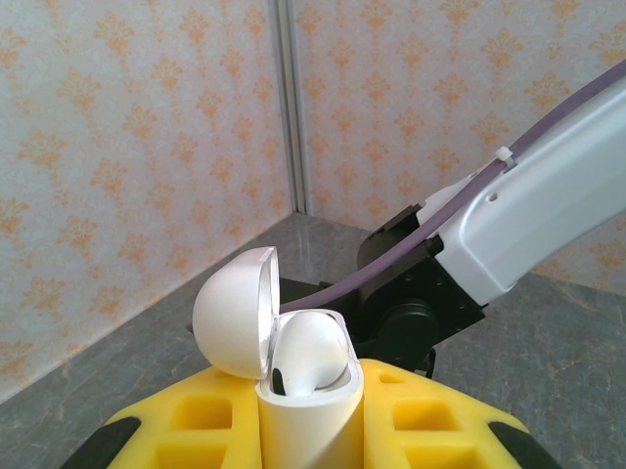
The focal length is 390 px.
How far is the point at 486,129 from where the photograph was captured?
641 mm

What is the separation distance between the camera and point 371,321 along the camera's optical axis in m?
0.228

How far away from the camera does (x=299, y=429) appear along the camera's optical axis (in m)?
0.065

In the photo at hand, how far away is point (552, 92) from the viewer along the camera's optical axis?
22.27 inches

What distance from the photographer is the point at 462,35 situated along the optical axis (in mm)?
602

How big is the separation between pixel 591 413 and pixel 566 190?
14.35 inches

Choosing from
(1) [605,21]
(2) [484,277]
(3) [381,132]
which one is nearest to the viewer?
(2) [484,277]

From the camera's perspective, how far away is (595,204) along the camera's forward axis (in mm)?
192

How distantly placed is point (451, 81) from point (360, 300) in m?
0.544

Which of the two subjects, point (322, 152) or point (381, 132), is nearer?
point (381, 132)

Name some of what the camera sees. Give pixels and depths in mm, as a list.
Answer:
- charging case (308, 430): 65 mm

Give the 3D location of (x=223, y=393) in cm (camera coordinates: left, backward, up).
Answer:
(1.5, -6.8, -2.8)

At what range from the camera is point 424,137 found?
0.709 m

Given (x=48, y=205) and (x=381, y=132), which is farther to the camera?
(x=381, y=132)

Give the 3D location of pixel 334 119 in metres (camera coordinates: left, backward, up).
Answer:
(-0.054, -0.806, 0.243)

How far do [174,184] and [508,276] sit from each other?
1.913ft

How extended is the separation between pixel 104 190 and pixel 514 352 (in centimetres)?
62.0

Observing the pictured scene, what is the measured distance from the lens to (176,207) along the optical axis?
0.682 meters
